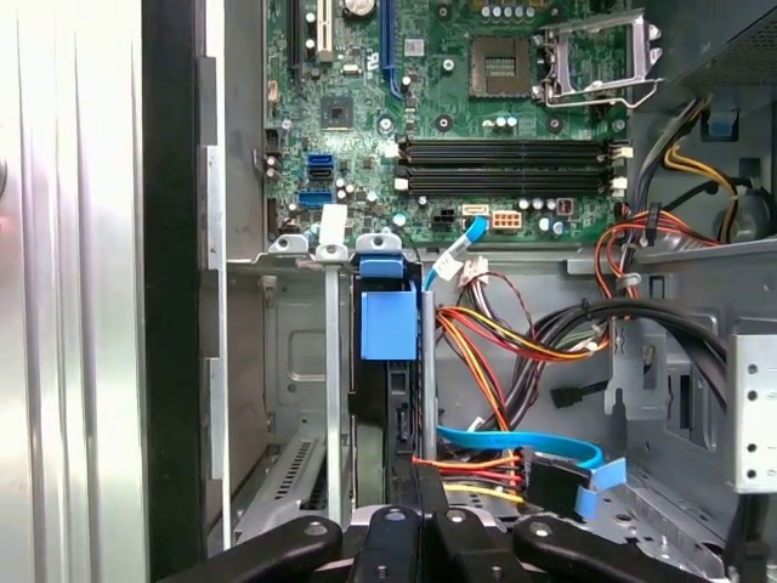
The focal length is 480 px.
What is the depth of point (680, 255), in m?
0.259
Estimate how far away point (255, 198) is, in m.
0.308
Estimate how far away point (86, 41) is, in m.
0.336
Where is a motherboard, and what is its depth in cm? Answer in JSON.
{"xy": [406, 112], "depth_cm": 32.0}
